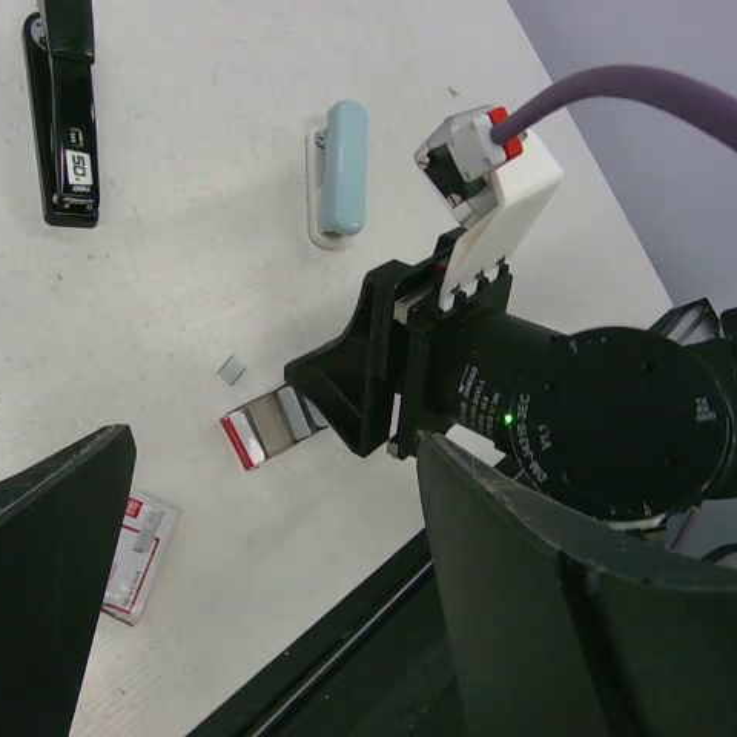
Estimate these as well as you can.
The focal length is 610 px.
[INFO] fingertip plane to the black stapler: 25.1 cm
[INFO] the small open cardboard tray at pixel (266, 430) left/right of gripper: Left
[INFO] the black stapler L-R distance from jaws: Left 12.9 cm
[INFO] the small open cardboard tray depth along approach from the fingertips: 14.5 cm
